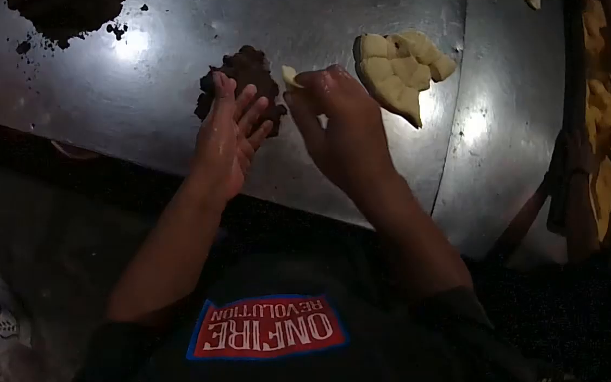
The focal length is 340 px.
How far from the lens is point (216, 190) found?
0.350 m

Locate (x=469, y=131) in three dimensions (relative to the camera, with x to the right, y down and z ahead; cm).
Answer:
(35.6, -12.2, 64.5)

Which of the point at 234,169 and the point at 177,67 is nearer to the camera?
the point at 234,169

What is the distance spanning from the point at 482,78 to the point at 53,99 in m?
0.909

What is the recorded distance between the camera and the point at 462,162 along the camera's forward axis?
2.128 ft

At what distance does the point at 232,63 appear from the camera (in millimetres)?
504

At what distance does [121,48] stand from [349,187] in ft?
1.624

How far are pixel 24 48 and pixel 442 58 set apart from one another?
892 millimetres

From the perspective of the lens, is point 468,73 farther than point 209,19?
Yes

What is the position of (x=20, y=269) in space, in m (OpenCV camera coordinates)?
(-1.385, 0.412, 1.170)

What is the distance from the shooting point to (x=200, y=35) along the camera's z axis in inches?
21.51

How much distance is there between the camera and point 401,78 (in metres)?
0.581

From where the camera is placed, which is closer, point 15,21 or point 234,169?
point 234,169

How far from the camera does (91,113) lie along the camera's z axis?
0.508 meters

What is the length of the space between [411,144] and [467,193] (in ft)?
0.575

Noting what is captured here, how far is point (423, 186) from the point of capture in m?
0.640

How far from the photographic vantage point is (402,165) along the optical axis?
2.060 ft

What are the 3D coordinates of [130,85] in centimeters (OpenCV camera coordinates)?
(-30.5, -19.1, 51.4)

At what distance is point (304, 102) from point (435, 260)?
8.43 inches

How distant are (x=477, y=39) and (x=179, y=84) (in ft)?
2.159

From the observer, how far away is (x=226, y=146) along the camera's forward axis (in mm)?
349
